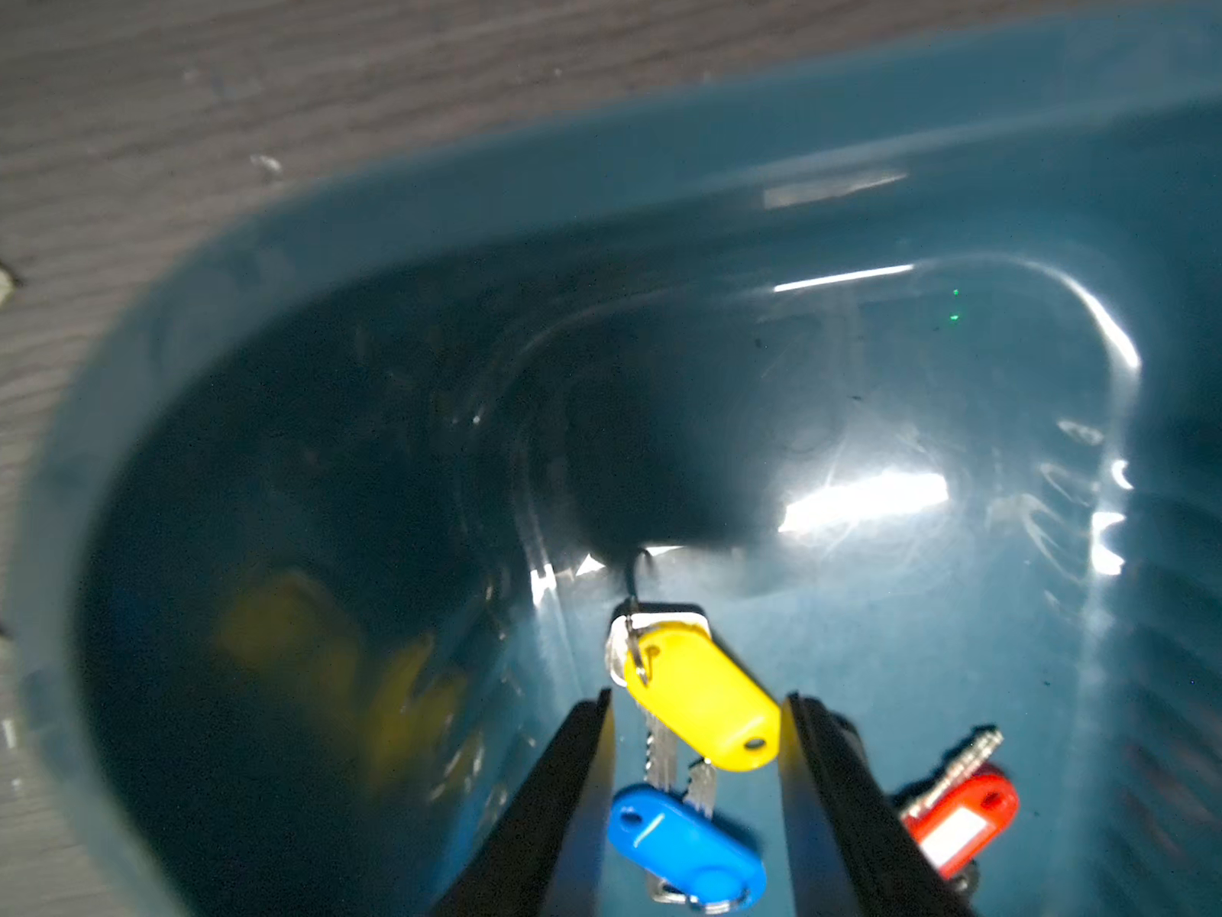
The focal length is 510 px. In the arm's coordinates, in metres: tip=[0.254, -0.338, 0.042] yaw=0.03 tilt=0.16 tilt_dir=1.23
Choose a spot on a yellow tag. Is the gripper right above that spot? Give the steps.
Yellow tag: at (703, 695)
Spot straight below the gripper: (680, 657)
Offset right in the picture ~ 0.005 m
Offset up in the picture ~ -0.010 m
Picture right, in the arm's axes = (cos(yaw), sin(yaw)) = (cos(0.03), sin(0.03)) = (1.000, 0.030)
Picture up, in the arm's axes = (-sin(yaw), cos(yaw)) = (-0.030, 1.000)
Move = offset right * picture right + offset up * picture up = 0.005 * (1.000, 0.030) + (-0.010) * (-0.030, 1.000) = (0.005, -0.010) m
Goal = tip + move = (0.254, -0.338) + (0.005, -0.010) = (0.259, -0.348) m
Distance to move = sqrt(0.005**2 + (-0.010)**2) = 0.011 m
Lined up (within 0.02 m)? 0.011 < 0.02, so yes
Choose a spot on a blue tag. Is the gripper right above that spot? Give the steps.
Blue tag: at (683, 837)
Spot straight below the gripper: (680, 657)
Offset right in the picture ~ -0.001 m
Offset up in the picture ~ -0.056 m
Picture right, in the arm's axes = (cos(yaw), sin(yaw)) = (cos(0.03), sin(0.03)) = (1.000, 0.030)
Picture up, in the arm's axes = (-sin(yaw), cos(yaw)) = (-0.030, 1.000)
Move = offset right * picture right + offset up * picture up = -0.001 * (1.000, 0.030) + (-0.056) * (-0.030, 1.000) = (0.001, -0.056) m
Goal = tip + move = (0.254, -0.338) + (0.001, -0.056) = (0.255, -0.394) m
Distance to move = sqrt(0.001**2 + (-0.056)**2) = 0.056 m
Lined up (within 0.02 m)? 0.056 >= 0.02, so no
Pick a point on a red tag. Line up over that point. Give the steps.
Red tag: at (959, 817)
Spot straight below the gripper: (680, 657)
Offset right in the picture ~ 0.071 m
Offset up in the picture ~ -0.052 m
Picture right, in the arm's axes = (cos(yaw), sin(yaw)) = (cos(0.03), sin(0.03)) = (1.000, 0.030)
Picture up, in the arm's axes = (-sin(yaw), cos(yaw)) = (-0.030, 1.000)
Move = offset right * picture right + offset up * picture up = 0.071 * (1.000, 0.030) + (-0.052) * (-0.030, 1.000) = (0.073, -0.050) m
Goal = tip + move = (0.254, -0.338) + (0.073, -0.050) = (0.327, -0.388) m
Distance to move = sqrt(0.073**2 + (-0.050)**2) = 0.088 m
Lined up already (within 0.02 m)? 0.088 >= 0.02, so no
